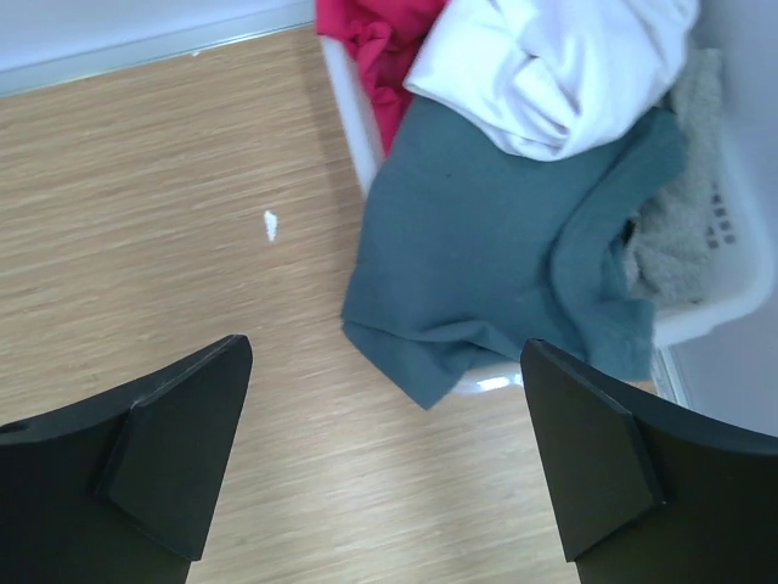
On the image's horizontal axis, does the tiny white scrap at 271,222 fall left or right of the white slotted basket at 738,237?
Left

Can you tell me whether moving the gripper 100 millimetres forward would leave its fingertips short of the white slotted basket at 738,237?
Yes

